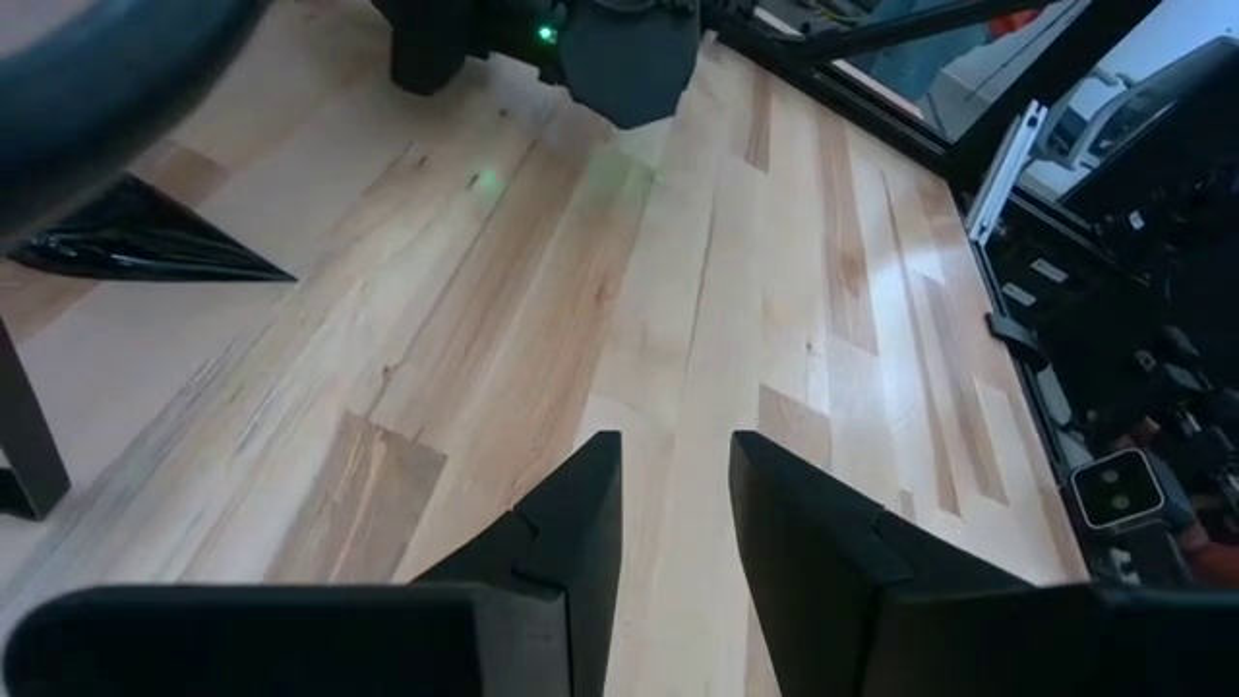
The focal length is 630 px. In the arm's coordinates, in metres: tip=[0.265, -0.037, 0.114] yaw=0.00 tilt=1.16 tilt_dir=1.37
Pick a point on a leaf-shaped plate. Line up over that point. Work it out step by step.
Leaf-shaped plate: at (146, 244)
Going straight down, the gripper lands at: (492, 678)
Gap right in the image ≈ -0.152 m
Gap up in the image ≈ 0.124 m
Image right, in the arm's axes = (cos(yaw), sin(yaw)) = (cos(0.00), sin(0.00)) = (1.000, 0.000)
Image up, in the arm's axes = (-sin(yaw), cos(yaw)) = (0.000, 1.000)
Move = gap right * image right + gap up * image up = -0.152 * (1.000, 0.000) + 0.124 * (0.000, 1.000) = (-0.152, 0.124) m
Target = tip + move = (0.265, -0.037) + (-0.152, 0.124) = (0.113, 0.087) m
Length of the move = sqrt((-0.152)^2 + 0.124^2) = 0.196 m
Lined up to begin with (within 0.02 m)? 0.196 >= 0.02, so no
